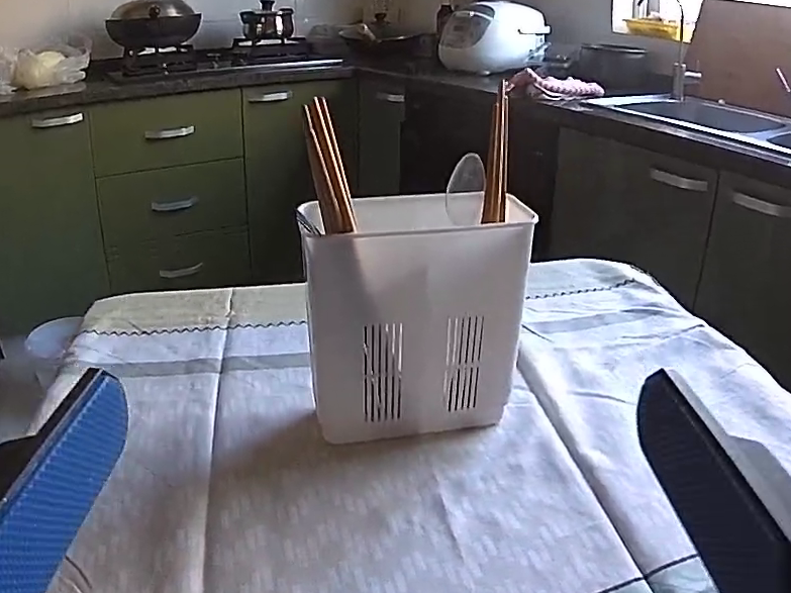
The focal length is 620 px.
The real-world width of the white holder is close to 13.5 centimeters.
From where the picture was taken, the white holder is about 37.8 centimeters away.
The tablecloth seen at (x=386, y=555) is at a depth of 31.0 centimeters.
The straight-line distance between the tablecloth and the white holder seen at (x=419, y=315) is 14.7 centimeters.
